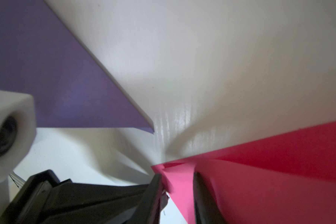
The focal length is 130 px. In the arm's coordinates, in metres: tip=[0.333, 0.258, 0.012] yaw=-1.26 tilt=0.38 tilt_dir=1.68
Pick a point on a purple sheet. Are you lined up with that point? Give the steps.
Purple sheet: pixel (71, 87)
Going straight down, the gripper lands at: (177, 177)
Error right in the picture ≈ -0.085 m
Error up in the picture ≈ 0.061 m
Picture right, in the arm's axes = (cos(yaw), sin(yaw)) = (cos(-1.26), sin(-1.26)) = (0.306, -0.952)
Picture up, in the arm's axes = (-sin(yaw), cos(yaw)) = (0.952, 0.306)
Move = error right × picture right + error up × picture up = -0.085 × (0.306, -0.952) + 0.061 × (0.952, 0.306) = (0.032, 0.100) m
Target = tip + move = (0.333, 0.258) + (0.032, 0.100) = (0.365, 0.358) m
Length of the move = √(0.032² + 0.100²) = 0.105 m
Lined up (within 0.02 m)? 0.105 ≥ 0.02, so no
